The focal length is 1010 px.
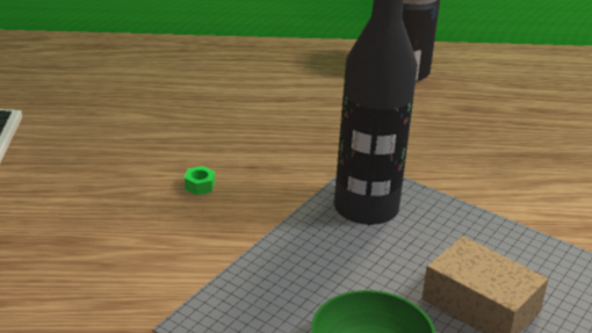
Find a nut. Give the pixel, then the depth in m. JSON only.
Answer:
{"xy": [200, 180], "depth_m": 1.166}

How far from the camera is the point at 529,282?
994 mm

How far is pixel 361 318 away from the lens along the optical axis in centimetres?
99.0

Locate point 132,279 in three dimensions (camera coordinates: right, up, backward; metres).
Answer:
(-0.167, -0.115, -1.043)

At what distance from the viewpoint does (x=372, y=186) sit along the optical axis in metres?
1.106

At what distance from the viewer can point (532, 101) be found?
139.4 centimetres

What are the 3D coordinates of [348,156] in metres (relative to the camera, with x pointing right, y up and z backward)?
(0.057, 0.011, -1.099)

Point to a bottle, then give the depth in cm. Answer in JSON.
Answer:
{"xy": [376, 106], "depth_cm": 105.0}

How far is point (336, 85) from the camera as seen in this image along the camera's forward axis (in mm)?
1404

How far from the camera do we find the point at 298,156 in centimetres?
125.0

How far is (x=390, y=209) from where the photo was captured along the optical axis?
3.720ft

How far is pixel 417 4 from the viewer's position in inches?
53.14

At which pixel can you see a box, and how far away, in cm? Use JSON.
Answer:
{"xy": [484, 289], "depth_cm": 98.2}

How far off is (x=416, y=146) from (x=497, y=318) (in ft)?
1.158
